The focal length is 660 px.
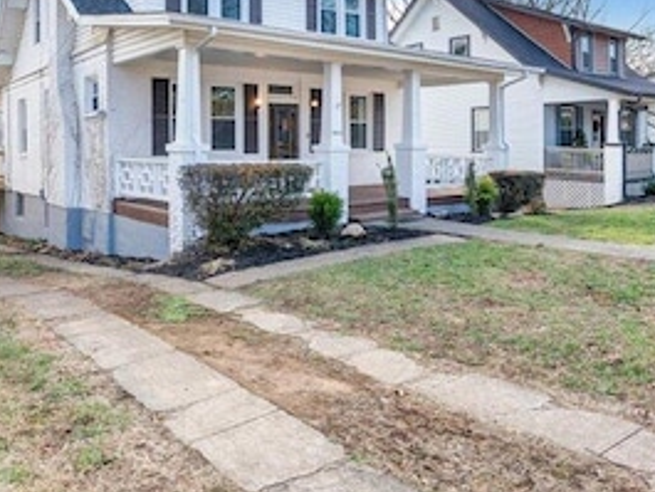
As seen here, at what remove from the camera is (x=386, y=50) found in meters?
13.0

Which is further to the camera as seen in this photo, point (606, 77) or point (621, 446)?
point (606, 77)

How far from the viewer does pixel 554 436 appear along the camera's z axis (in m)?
4.30

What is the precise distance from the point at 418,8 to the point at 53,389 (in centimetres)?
2419

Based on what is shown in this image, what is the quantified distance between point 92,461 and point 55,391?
1.28 meters

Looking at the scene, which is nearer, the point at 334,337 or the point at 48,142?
the point at 334,337

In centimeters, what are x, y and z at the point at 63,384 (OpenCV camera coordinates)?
(-205, 105, 493)

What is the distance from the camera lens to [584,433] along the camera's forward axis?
4350 millimetres

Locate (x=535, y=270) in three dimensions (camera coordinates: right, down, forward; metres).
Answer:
(2.71, 0.29, 9.20)

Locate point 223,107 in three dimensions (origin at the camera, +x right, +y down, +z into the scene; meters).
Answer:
(-2.45, -3.24, 14.80)

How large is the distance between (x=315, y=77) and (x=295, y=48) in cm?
424

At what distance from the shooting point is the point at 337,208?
11643mm

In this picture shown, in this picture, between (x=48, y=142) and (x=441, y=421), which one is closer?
(x=441, y=421)

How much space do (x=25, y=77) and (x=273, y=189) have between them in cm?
1033

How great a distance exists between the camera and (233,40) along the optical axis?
10.7m

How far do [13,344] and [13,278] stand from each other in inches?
189

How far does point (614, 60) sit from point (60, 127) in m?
23.3

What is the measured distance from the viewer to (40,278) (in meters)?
10.2

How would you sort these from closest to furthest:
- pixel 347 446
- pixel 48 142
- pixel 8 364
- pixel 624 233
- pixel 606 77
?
pixel 347 446 → pixel 8 364 → pixel 624 233 → pixel 48 142 → pixel 606 77

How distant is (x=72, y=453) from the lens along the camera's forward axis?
12.4 ft

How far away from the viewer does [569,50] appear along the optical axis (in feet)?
84.6

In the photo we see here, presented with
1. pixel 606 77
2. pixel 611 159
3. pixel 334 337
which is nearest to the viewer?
pixel 334 337

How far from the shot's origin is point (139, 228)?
1211 centimetres
